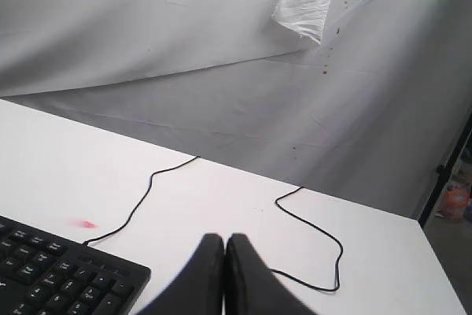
[request] Relative to my fingertips, how far to the side is the keyboard at [39, 291]?
[reply] left 15.2 centimeters
[request] How far does the TCP still need to travel forward to reach the level of the keyboard at [39, 291]?
[reply] approximately 17.7 centimeters
